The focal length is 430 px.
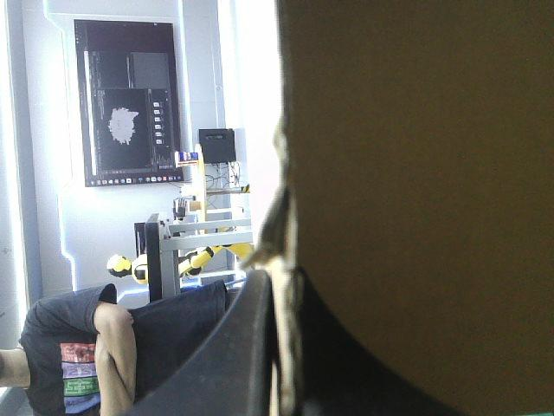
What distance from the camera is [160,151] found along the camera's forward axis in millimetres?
4581

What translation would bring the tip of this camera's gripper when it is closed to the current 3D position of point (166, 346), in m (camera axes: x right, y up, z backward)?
(-0.321, -0.445, -1.166)

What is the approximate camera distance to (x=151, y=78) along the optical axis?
4.533 m

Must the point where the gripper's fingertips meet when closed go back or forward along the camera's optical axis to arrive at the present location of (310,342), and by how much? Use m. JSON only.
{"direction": "back", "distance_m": 0.041}

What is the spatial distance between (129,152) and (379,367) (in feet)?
15.499

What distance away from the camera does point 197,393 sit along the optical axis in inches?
2.52

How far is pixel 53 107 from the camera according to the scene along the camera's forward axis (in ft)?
14.302

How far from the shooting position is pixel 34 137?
170.52 inches

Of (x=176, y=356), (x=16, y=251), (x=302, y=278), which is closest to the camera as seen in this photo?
(x=302, y=278)

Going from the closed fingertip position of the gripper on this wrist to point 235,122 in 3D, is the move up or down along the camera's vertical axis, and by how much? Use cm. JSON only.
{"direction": "up", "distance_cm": 69.9}

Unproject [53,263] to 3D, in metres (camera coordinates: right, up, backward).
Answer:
(-2.249, -0.789, -4.411)

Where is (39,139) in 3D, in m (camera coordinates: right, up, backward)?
(-2.351, 0.478, -4.340)

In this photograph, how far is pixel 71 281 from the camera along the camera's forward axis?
4.450 m

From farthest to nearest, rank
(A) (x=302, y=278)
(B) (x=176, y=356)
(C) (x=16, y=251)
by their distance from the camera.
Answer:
(C) (x=16, y=251), (B) (x=176, y=356), (A) (x=302, y=278)

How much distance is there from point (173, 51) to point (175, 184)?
1406mm

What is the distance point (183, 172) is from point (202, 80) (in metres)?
1.008

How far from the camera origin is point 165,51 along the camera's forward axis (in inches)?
178.92

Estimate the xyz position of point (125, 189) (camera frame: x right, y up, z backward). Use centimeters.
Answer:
(-156.3, -2.9, -452.0)

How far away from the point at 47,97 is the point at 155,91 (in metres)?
1.050

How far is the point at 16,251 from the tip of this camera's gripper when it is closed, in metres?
4.636

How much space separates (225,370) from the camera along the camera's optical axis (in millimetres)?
71

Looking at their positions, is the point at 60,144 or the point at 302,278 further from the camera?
the point at 60,144

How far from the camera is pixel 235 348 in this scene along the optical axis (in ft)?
0.255

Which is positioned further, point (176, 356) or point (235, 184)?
point (235, 184)

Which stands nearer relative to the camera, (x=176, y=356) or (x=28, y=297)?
(x=176, y=356)

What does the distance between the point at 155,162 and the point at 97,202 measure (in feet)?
2.343

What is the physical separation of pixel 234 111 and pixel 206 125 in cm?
40.6
